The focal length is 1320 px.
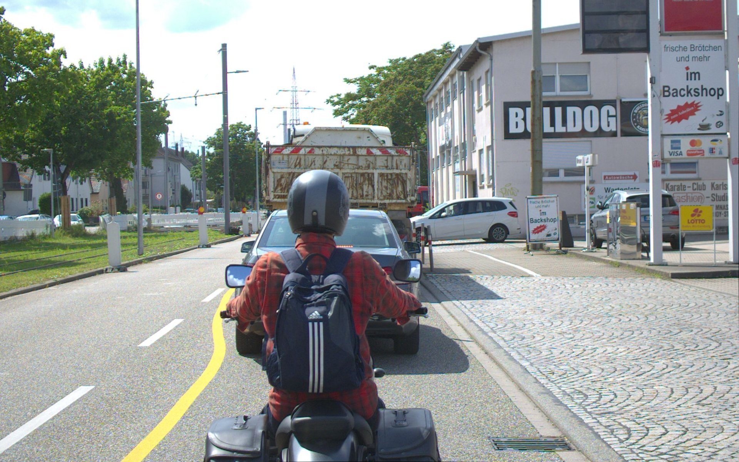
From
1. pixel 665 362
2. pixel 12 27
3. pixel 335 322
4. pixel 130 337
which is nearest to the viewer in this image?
pixel 335 322

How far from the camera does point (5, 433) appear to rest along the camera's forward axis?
8934 millimetres

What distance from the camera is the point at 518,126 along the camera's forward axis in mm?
49585

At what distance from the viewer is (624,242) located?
113 feet

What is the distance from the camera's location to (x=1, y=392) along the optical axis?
35.8ft

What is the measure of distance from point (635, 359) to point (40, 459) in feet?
20.9

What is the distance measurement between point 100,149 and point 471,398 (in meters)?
65.1

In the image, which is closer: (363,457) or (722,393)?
(363,457)

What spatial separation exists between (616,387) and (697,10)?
53.5 feet

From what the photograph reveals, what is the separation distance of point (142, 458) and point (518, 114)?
4259cm

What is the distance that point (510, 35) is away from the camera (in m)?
49.3

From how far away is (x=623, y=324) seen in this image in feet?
51.4

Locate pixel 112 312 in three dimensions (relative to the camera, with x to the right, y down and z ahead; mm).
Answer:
(-3602, 1213, 18653)

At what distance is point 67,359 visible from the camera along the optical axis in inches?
518

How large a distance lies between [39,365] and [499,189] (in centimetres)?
4112

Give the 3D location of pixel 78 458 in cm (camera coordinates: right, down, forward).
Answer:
(-176, 140, 803)

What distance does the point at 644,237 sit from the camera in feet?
92.9

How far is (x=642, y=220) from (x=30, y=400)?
23270 millimetres

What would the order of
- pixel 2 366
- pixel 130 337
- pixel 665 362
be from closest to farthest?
pixel 665 362 → pixel 2 366 → pixel 130 337

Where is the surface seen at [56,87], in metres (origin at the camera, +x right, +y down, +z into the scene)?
(-13.57, -6.00, 57.61)

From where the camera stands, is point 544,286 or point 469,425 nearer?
point 469,425

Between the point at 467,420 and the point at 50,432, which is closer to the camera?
the point at 50,432

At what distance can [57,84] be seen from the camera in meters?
57.5
